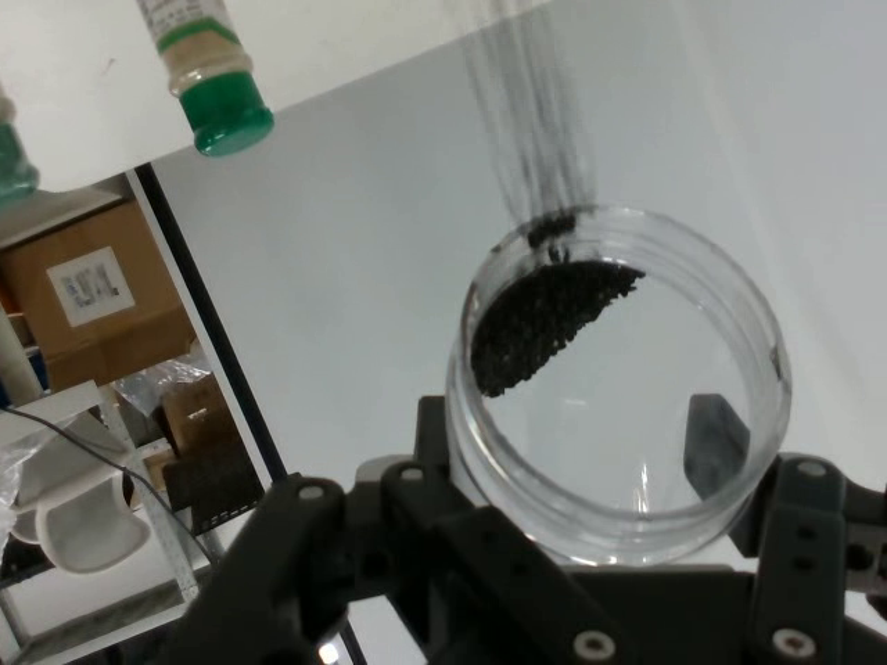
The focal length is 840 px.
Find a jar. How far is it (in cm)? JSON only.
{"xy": [208, 63], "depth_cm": 35.1}
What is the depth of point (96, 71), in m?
0.504
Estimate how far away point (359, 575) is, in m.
0.137
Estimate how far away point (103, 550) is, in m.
2.059
